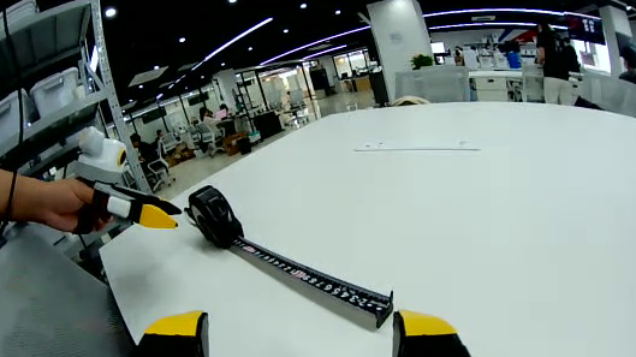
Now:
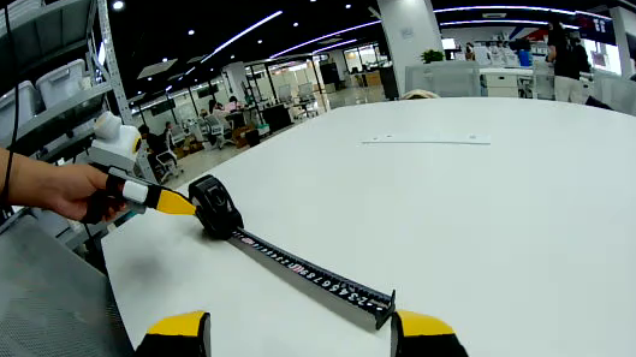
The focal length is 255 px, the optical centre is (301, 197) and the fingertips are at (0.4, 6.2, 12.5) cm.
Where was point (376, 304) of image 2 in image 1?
[376, 305]
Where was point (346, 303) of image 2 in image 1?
[348, 305]
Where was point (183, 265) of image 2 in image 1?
[184, 272]
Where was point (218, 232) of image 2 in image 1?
[219, 241]
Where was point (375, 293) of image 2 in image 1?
[374, 295]
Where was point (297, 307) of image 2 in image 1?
[298, 310]
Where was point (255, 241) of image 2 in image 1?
[256, 249]
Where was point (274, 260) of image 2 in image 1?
[276, 266]
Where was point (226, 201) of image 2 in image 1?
[227, 211]
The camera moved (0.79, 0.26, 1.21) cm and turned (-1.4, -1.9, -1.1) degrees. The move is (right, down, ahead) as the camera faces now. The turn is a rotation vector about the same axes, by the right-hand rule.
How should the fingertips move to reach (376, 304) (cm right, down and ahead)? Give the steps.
Match in image 1: (376, 305)
Lens distortion: too large to triangulate
Depth ≈ 17.1 cm
Right of the camera ≈ 5.6 cm
Down from the camera ≈ 8.0 cm
From the fingertips = (right, down, depth) - fingertips = (5.6, 8.0, 17.1) - (0.4, 6.2, 12.5) = (5.2, 1.8, 4.6) cm
Would closing now pinch that exact spot? no
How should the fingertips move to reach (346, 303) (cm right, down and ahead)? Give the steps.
Match in image 1: (348, 305)
Lens distortion: small
With the camera's turn undone = (348, 305) rotated by (1.4, 1.9, 1.1) degrees = (354, 299)
Disparity in x = 354 - 346 = 8 px, too small to triangulate
Depth ≈ 18.7 cm
Right of the camera ≈ 3.6 cm
Down from the camera ≈ 8.4 cm
From the fingertips = (right, down, depth) - fingertips = (3.6, 8.4, 18.7) - (0.4, 6.2, 12.5) = (3.2, 2.2, 6.2) cm
Would closing now pinch that exact spot? no
